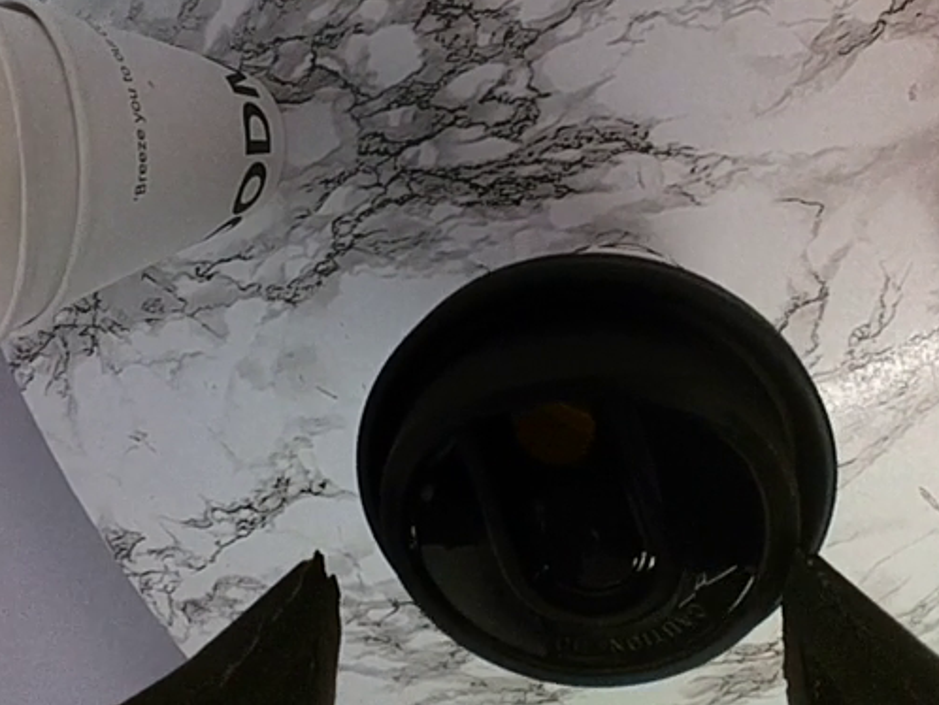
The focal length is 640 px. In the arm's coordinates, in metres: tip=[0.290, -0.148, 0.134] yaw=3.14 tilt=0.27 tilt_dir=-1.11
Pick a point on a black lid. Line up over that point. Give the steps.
Black lid: pixel (598, 447)
Spot straight below the gripper: (563, 579)
Error right in the image ~ 0.006 m
Error up in the image ~ 0.026 m
Image right, in the arm's axes = (cos(yaw), sin(yaw)) = (cos(3.14), sin(3.14)) = (-1.000, 0.002)
Image up, in the arm's axes = (-sin(yaw), cos(yaw)) = (-0.002, -1.000)
Move = error right * image right + error up * image up = 0.006 * (-1.000, 0.002) + 0.026 * (-0.002, -1.000) = (-0.006, -0.026) m
Goal = tip + move = (0.290, -0.148) + (-0.006, -0.026) = (0.284, -0.174) m
Length of the move = sqrt((-0.006)**2 + (-0.026)**2) = 0.027 m
Already lined up (within 0.02 m)? 0.027 >= 0.02, so no
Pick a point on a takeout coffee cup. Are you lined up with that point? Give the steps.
Takeout coffee cup: pixel (102, 149)
Spot straight below the gripper: (563, 579)
Error right in the image ~ -0.103 m
Error up in the image ~ 0.077 m
Image right, in the arm's axes = (cos(yaw), sin(yaw)) = (cos(3.14), sin(3.14)) = (-1.000, 0.002)
Image up, in the arm's axes = (-sin(yaw), cos(yaw)) = (-0.002, -1.000)
Move = error right * image right + error up * image up = -0.103 * (-1.000, 0.002) + 0.077 * (-0.002, -1.000) = (0.103, -0.077) m
Goal = tip + move = (0.290, -0.148) + (0.103, -0.077) = (0.393, -0.225) m
Length of the move = sqrt(0.103**2 + (-0.077)**2) = 0.129 m
Lined up (within 0.02 m)? 0.129 >= 0.02, so no
